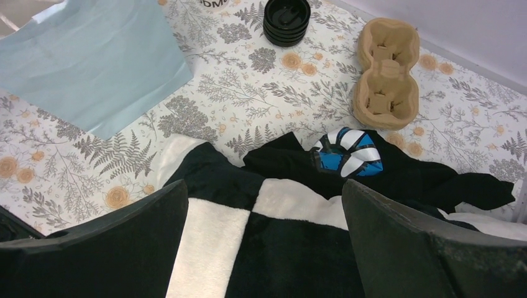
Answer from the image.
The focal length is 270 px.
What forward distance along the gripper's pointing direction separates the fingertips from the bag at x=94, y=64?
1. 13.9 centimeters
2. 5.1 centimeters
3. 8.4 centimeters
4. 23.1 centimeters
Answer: 4.
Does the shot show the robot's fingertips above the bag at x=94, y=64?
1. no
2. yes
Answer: 1.
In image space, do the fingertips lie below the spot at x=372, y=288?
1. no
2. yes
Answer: 1.
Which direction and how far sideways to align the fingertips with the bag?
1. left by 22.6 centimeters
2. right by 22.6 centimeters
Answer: 1.
